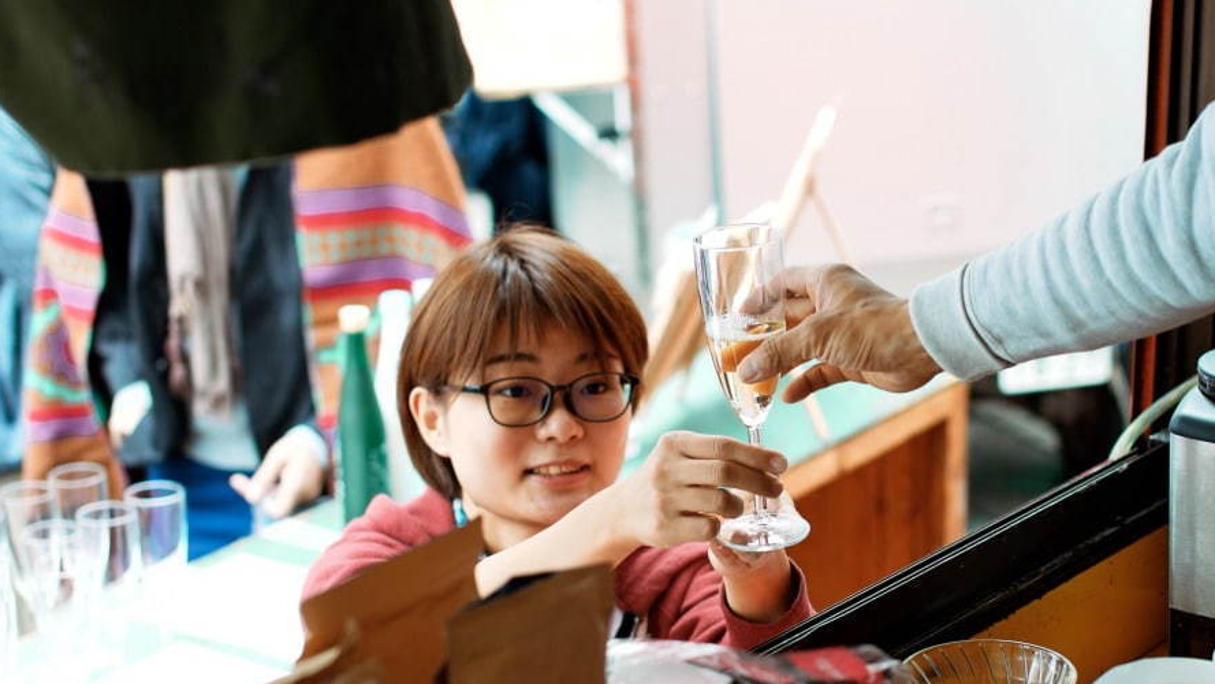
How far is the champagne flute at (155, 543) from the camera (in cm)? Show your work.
Opposite edges: (149, 480), (173, 599)
True span ≈ 15.1 cm
Span in pixels = √((173 - 149)² + (599 - 480)²) = 121 px
Focal length ≈ 1820 px
Distance = focal length × true span / span in pixels = 1820 × 15.1 / 121 = 227.1 cm
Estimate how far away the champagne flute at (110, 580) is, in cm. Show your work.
Opposite edges: (105, 499), (123, 661)
True span ≈ 18.9 cm
Span in pixels = √((123 - 105)² + (661 - 499)²) = 163 px
Distance = focal length × true span / span in pixels = 1820 × 18.9 / 163 = 211.0 cm
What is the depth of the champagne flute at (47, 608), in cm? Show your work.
Opposite edges: (60, 517), (62, 676)
True span ≈ 18.0 cm
Span in pixels = √((62 - 60)² + (676 - 517)²) = 159 px
Distance = focal length × true span / span in pixels = 1820 × 18.0 / 159 = 206.0 cm
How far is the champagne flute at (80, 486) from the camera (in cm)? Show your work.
Opposite edges: (53, 497), (107, 473)
True span ≈ 7.9 cm
Span in pixels = √((107 - 53)² + (497 - 473)²) = 59 px
Distance = focal length × true span / span in pixels = 1820 × 7.9 / 59 = 243.7 cm
